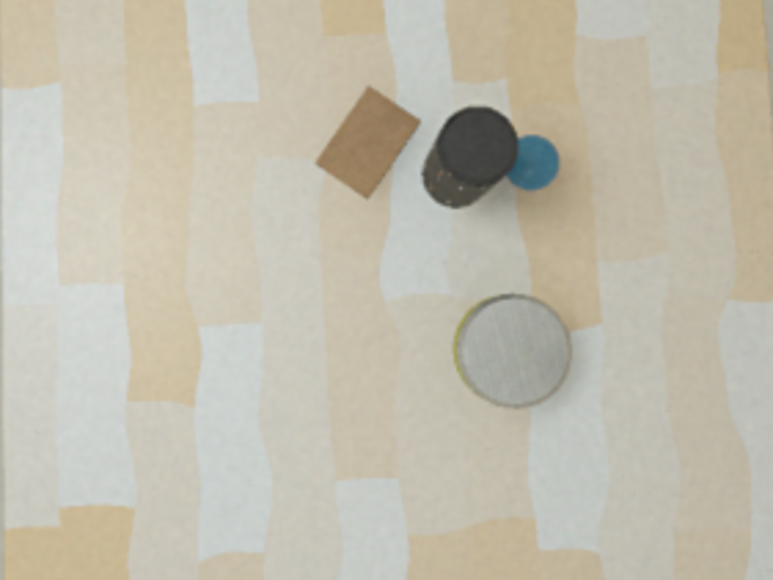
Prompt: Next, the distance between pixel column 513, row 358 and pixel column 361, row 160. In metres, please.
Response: 0.188 m.

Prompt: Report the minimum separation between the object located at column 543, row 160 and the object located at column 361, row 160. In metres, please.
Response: 0.068 m.

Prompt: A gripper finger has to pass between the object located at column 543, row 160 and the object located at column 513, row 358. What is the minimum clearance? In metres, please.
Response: 0.079 m.

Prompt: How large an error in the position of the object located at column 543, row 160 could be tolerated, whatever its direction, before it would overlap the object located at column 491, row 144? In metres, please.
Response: 0.008 m.

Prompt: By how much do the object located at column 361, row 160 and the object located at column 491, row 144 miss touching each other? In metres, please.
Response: 0.019 m.

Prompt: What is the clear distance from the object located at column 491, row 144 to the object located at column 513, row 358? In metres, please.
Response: 0.072 m.

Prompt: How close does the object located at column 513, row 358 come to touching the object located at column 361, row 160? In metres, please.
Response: 0.115 m.

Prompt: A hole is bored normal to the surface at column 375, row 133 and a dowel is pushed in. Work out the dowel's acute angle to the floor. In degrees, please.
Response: 90 deg.

